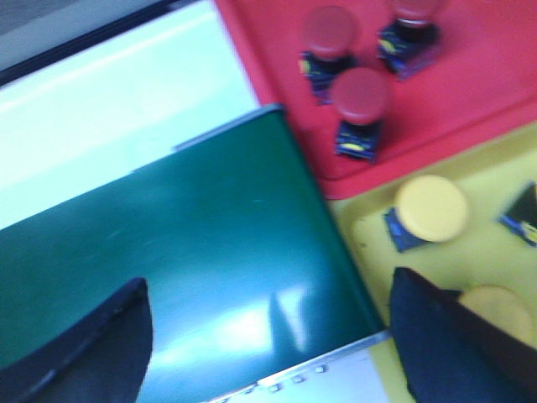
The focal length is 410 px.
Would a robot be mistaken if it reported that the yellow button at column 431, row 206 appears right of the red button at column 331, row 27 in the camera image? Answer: No
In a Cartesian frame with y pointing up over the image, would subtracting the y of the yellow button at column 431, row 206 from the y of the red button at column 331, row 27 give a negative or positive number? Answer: Positive
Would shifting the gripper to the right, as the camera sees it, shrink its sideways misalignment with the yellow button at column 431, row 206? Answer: Yes
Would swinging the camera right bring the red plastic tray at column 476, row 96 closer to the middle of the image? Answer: Yes
